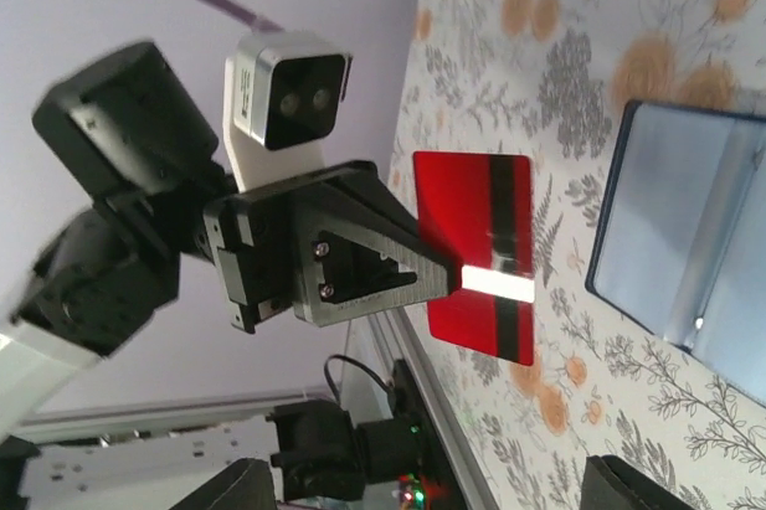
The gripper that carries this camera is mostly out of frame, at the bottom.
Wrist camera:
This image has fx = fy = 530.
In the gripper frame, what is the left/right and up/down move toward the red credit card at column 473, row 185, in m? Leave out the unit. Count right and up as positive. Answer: [0.014, 0.023]
